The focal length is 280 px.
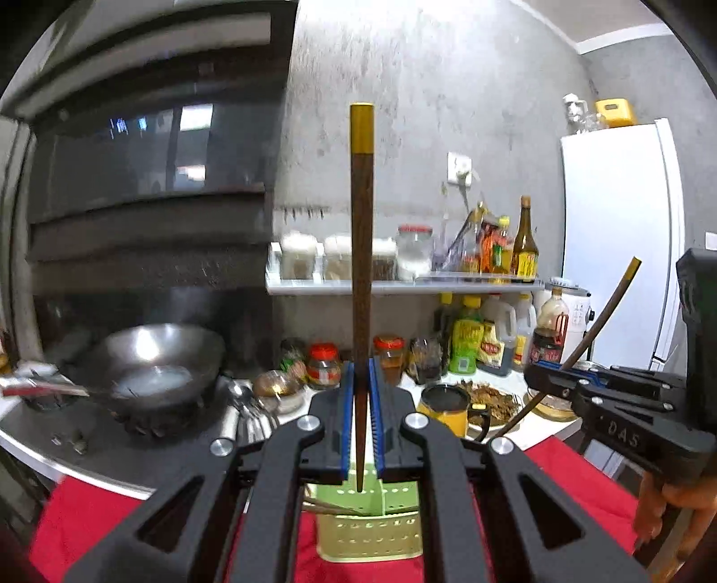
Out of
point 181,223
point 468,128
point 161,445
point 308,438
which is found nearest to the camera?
point 308,438

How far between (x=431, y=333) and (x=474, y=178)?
1.624ft

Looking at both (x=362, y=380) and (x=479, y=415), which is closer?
(x=362, y=380)

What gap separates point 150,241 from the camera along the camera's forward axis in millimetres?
525

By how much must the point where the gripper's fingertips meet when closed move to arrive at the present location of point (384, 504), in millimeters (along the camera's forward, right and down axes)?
(101, 28, 176)

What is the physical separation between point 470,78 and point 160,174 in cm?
98.2

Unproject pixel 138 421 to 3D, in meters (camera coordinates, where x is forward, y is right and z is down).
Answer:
(0.398, -0.456, 0.248)

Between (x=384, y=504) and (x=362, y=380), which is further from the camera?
(x=384, y=504)

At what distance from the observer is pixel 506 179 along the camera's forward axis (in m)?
0.762

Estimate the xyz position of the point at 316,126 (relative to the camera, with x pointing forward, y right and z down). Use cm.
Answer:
(59.7, -10.5, -44.8)

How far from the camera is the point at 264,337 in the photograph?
67.9 cm

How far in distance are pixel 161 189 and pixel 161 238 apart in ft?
0.397

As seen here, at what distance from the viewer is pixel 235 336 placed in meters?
0.659

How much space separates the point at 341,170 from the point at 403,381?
59.2 cm

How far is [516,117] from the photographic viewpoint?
2.366 ft

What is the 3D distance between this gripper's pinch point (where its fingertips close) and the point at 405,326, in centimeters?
65.6

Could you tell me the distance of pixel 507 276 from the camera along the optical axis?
69.2cm

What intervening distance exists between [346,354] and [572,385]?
0.629 metres

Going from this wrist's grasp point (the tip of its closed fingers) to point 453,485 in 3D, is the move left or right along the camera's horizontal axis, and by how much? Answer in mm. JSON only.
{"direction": "right", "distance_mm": 23}

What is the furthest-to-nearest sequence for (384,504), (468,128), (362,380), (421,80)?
(468,128), (421,80), (384,504), (362,380)

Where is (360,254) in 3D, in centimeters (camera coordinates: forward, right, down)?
(8.4, 0.1, -1.5)

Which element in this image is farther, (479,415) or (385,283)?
(385,283)

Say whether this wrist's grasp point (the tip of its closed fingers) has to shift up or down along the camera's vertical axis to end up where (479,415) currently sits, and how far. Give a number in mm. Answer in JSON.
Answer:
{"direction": "down", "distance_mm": 153}

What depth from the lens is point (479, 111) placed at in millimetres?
687

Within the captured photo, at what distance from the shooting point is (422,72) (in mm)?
616

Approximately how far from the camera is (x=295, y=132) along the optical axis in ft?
1.932

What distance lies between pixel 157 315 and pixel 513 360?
1.056m
